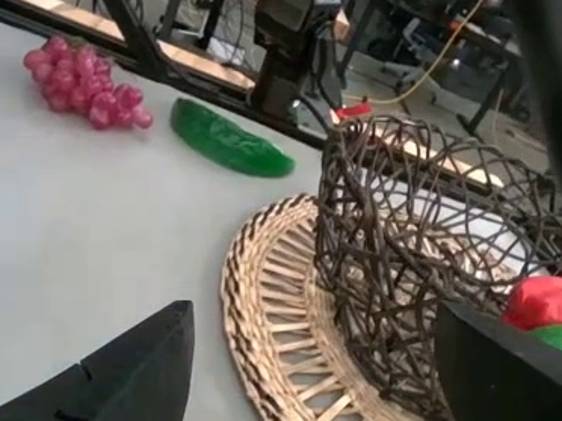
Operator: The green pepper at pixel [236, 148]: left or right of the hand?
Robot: Left.
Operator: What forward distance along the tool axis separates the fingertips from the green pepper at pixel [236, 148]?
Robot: 365 millimetres.
